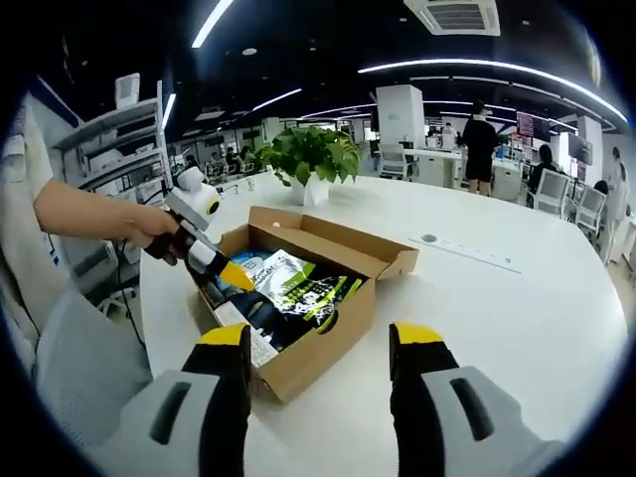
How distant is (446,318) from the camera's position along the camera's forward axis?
0.807 feet

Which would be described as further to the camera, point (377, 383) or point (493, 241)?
point (493, 241)

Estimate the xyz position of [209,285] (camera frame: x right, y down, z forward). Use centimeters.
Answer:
(-19.5, 9.0, 32.9)

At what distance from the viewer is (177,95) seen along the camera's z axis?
2.94 m

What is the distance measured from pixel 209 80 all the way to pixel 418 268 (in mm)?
4722

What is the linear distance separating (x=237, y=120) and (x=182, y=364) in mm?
7037

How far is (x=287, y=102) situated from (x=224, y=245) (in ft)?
21.51

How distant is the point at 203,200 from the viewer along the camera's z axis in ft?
0.87

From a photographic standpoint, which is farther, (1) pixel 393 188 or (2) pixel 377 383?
(1) pixel 393 188

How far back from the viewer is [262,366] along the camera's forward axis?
13.2 cm

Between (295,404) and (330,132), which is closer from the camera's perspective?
(295,404)

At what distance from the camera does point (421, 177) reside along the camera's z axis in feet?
9.21

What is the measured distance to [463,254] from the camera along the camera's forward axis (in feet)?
1.24

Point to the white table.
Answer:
(517,318)

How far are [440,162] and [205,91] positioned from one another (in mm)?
4882

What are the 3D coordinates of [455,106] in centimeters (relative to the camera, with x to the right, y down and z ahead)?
(416.4, -390.5, 446.1)

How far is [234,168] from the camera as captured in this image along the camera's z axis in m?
5.42

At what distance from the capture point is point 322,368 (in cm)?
19.5
